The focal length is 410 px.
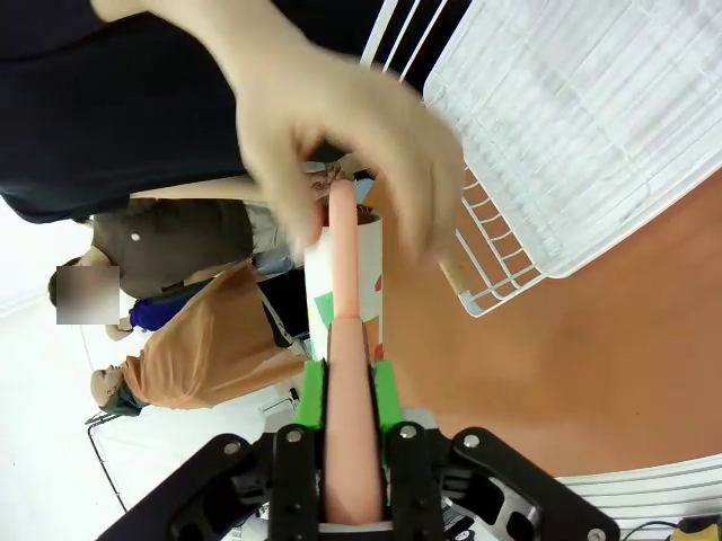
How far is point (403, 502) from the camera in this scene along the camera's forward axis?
0.086 metres

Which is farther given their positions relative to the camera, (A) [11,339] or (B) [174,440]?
(A) [11,339]

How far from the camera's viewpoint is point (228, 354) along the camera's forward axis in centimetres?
150.5

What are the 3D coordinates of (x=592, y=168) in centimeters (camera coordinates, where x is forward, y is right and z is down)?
(37.3, 24.4, -11.6)

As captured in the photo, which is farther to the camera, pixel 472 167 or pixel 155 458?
pixel 155 458

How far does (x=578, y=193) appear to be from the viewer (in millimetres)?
398

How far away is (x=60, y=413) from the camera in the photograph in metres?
3.634

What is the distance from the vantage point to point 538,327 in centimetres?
51.4

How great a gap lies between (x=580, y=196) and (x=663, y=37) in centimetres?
20.1

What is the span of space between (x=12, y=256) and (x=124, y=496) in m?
3.437

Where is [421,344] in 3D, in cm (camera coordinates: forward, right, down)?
(78.9, 11.7, 13.0)

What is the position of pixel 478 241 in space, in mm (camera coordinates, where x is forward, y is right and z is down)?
(566, 167, -52)

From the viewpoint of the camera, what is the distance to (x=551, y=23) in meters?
0.342

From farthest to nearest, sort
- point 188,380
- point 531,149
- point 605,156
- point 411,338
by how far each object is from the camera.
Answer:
point 188,380 → point 411,338 → point 531,149 → point 605,156

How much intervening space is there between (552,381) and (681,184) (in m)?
0.324

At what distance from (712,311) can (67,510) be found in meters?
5.307

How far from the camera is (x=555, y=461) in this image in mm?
543

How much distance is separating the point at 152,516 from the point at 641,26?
0.462 metres

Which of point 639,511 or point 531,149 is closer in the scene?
point 531,149

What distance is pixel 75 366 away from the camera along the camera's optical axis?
395.5 centimetres

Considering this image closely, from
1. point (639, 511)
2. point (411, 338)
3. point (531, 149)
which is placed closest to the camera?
point (531, 149)

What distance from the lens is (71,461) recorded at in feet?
11.296

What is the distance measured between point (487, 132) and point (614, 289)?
0.813 ft
